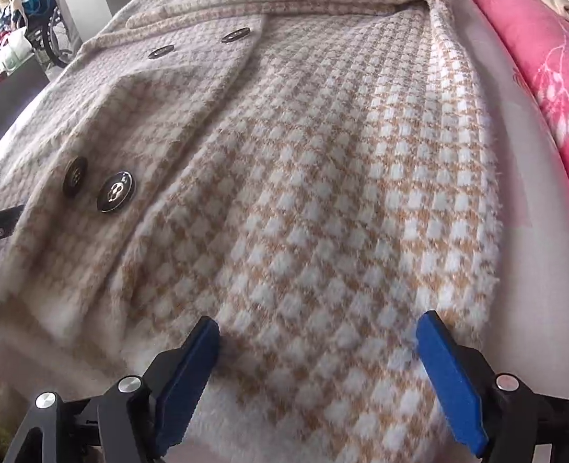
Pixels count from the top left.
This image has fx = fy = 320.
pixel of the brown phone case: Brown phone case not visible.
pixel (359, 156) observed depth: 15.9 centimeters.
